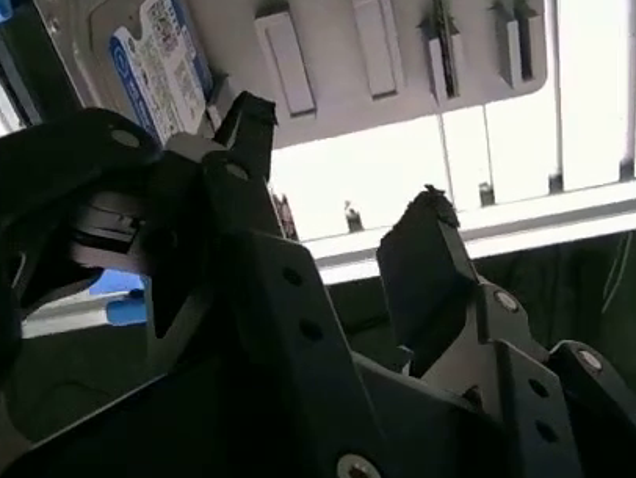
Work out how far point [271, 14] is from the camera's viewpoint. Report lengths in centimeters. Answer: 29.1 centimeters.
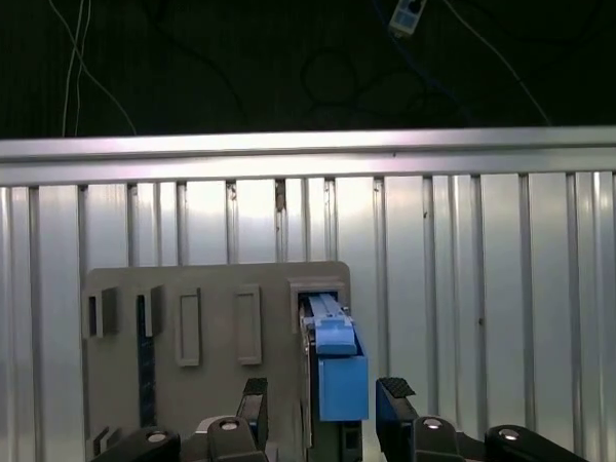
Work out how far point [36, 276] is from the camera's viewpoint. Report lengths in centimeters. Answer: 31.9 centimeters.
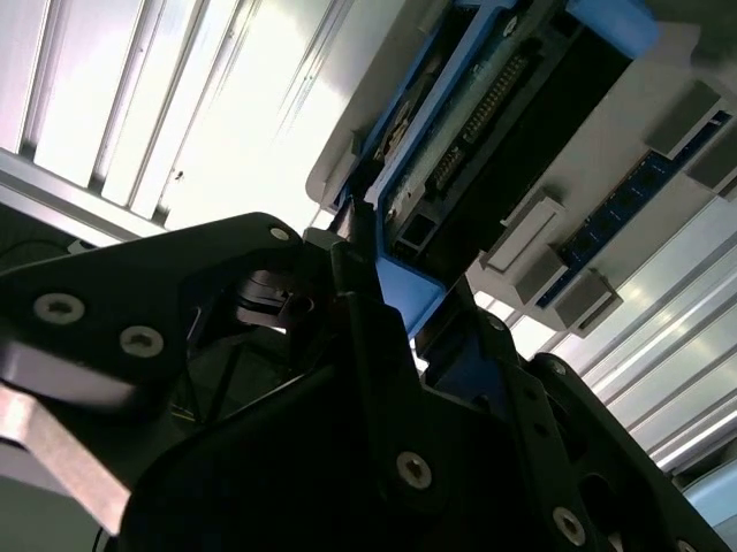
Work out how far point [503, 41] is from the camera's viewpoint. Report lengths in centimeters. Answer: 10.7 centimeters.
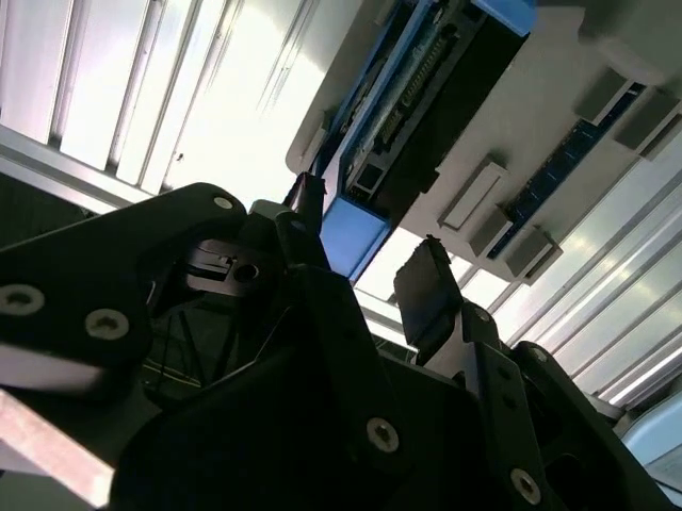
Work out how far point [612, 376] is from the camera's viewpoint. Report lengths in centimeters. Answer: 40.0 centimeters.
